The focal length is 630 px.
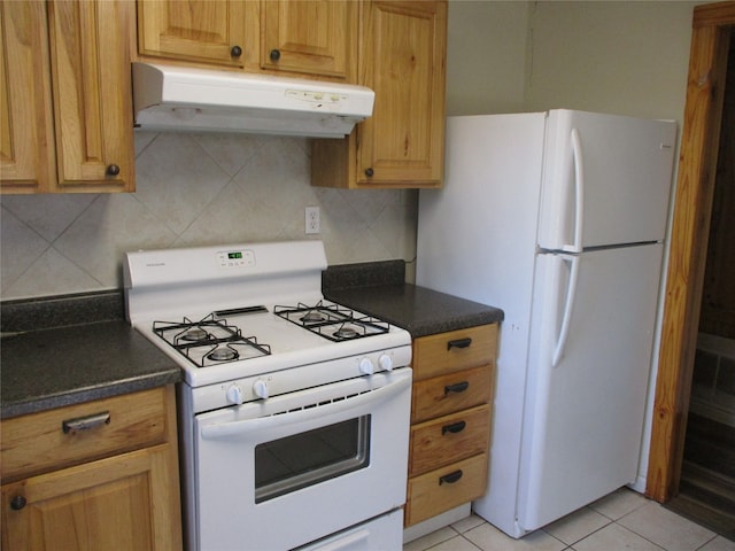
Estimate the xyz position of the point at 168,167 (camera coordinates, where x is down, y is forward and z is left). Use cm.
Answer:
(-37, 215, 68)

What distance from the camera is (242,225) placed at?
2.34 m

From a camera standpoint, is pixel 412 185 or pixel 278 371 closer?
pixel 278 371

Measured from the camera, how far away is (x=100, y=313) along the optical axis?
81.4 inches

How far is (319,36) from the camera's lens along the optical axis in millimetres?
2027

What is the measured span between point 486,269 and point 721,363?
212 centimetres

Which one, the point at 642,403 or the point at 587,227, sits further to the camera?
the point at 642,403

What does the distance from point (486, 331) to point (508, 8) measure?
1.61m

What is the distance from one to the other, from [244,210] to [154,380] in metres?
0.88

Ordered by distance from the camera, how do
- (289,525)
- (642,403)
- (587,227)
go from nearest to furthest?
(289,525)
(587,227)
(642,403)

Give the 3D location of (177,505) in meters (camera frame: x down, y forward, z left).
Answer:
(0.64, 1.75, 0.53)

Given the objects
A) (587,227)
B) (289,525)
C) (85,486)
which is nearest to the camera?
(85,486)

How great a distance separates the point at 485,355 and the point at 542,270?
39 cm

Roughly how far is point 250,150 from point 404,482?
1297mm

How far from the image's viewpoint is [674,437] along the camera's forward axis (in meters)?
2.69

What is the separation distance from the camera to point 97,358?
171 cm

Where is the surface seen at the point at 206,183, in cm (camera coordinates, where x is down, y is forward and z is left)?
(-33, 224, 57)

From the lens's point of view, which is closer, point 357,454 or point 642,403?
point 357,454

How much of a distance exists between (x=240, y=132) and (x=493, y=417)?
1423 millimetres

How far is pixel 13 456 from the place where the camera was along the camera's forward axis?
57.4 inches

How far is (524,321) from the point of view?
7.48 ft

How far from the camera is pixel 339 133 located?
2.17m

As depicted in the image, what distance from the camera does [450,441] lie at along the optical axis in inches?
91.7
